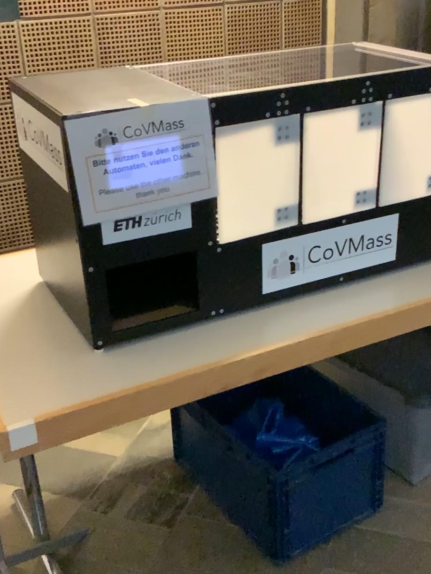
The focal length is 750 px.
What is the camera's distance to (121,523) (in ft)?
7.25

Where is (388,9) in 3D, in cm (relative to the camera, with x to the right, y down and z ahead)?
(72, -116, 310)

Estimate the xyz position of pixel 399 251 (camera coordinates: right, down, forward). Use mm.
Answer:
(482, -92, 1943)

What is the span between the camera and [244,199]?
5.48 ft

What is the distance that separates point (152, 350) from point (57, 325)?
0.26m

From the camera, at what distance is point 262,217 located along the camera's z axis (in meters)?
1.71

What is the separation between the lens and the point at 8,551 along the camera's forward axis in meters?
2.04

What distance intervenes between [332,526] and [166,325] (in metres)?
0.82

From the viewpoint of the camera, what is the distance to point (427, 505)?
7.23 ft

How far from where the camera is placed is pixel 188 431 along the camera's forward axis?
2.34 meters

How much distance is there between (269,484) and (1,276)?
0.90 metres

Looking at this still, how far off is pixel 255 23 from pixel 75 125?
5.16 ft

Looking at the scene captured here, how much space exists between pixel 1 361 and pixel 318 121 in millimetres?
870

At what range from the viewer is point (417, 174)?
1866mm

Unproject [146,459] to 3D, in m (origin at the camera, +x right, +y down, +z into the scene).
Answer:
(-0.23, 0.57, 2.50)

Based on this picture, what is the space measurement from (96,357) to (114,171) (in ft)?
1.34

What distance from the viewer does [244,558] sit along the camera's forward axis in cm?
207

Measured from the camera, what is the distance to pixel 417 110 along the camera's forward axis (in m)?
1.79
